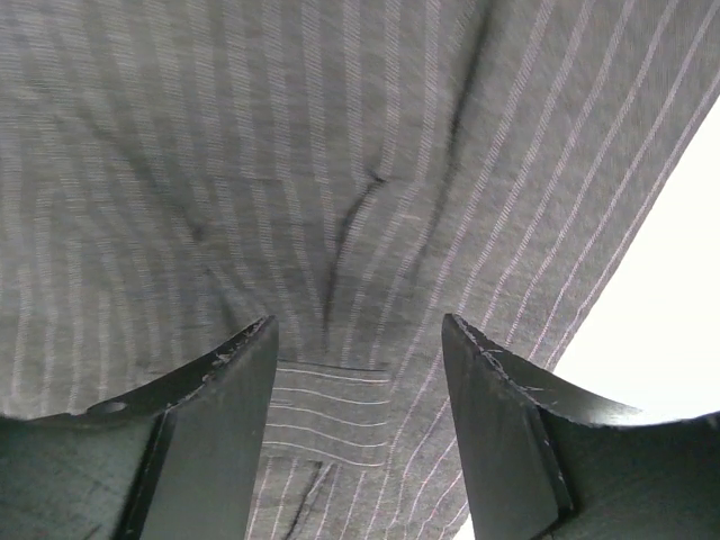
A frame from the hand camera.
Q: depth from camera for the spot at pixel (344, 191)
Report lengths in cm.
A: 14.7
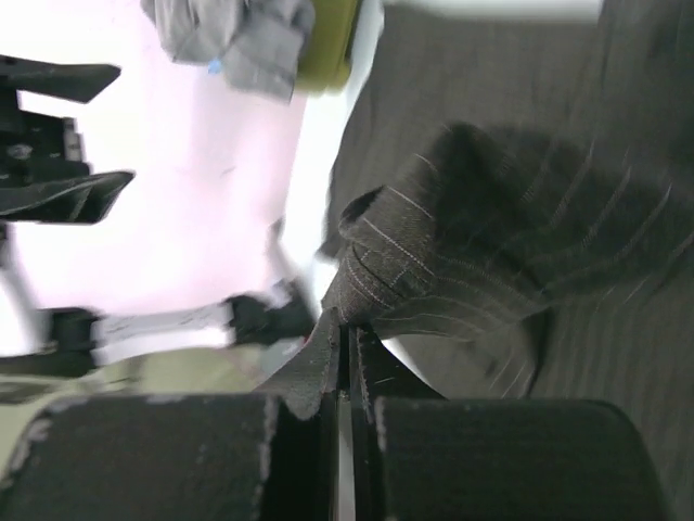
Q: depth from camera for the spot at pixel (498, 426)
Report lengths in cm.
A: 3.3
